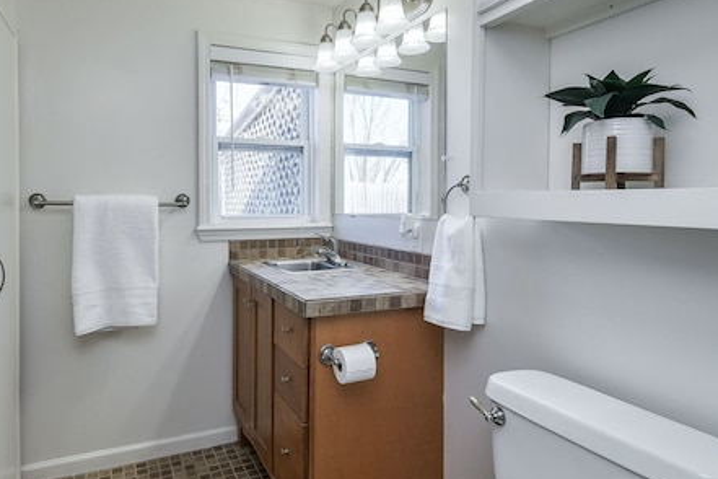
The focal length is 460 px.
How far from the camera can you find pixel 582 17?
1.25 metres

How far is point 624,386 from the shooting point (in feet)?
3.97

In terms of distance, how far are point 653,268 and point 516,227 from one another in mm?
385

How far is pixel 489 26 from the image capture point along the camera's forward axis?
125 cm

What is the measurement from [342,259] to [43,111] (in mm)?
1537

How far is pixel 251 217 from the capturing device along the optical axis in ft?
7.81

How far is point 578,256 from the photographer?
51.4 inches

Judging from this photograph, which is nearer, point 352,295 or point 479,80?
point 479,80

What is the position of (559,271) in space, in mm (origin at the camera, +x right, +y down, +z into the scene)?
(532, 81, 1356)

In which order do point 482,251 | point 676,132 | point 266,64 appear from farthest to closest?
point 266,64, point 482,251, point 676,132

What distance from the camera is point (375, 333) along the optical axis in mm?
1601

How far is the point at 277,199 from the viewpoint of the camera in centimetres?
245

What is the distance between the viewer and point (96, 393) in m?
2.03

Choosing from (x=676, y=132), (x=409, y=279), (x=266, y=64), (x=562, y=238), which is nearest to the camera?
(x=676, y=132)

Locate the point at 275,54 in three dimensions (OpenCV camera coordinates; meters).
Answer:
(-0.43, -0.96, 2.30)

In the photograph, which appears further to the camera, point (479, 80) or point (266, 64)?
point (266, 64)

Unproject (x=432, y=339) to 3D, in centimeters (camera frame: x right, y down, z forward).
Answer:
(25, 35, 173)

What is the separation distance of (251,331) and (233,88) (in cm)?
121

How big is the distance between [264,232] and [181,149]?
59cm

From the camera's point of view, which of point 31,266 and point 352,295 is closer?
point 352,295

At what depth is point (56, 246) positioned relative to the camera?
1898 mm

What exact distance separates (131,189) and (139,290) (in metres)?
0.47

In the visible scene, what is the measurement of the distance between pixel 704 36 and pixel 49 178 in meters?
2.22
